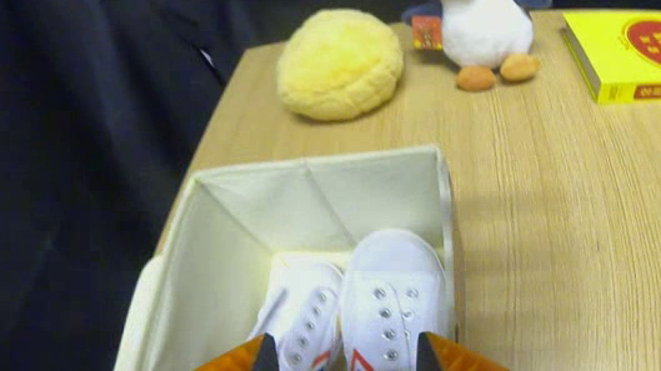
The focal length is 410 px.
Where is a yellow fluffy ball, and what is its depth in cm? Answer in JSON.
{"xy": [341, 64], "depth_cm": 45.9}
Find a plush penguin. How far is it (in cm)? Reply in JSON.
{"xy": [477, 9], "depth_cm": 43.8}
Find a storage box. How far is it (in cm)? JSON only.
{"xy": [180, 275], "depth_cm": 27.1}
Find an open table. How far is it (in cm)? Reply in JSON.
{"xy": [655, 250], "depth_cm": 30.4}
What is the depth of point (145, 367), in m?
0.218
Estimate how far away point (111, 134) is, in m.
0.856
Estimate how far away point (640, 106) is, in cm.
40.5
